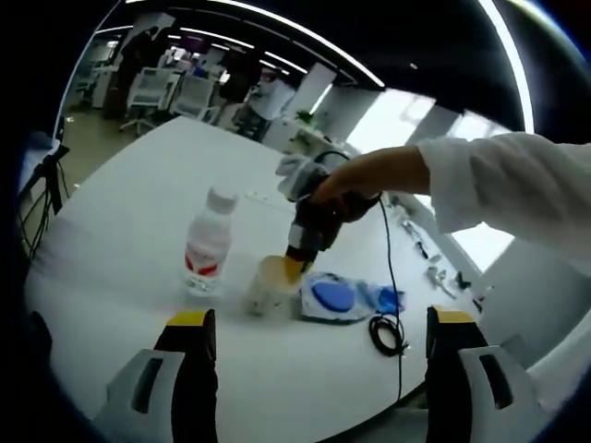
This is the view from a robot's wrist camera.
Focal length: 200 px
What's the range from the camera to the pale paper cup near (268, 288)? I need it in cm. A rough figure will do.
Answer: 26 cm
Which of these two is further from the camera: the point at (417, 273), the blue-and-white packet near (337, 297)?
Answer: The point at (417, 273)
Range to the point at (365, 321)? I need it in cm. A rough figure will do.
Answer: 40 cm
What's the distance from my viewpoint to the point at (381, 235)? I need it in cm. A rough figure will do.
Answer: 91 cm
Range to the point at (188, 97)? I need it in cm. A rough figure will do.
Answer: 165 cm
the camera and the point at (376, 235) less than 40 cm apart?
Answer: No
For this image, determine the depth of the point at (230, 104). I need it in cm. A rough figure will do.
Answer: 207 cm
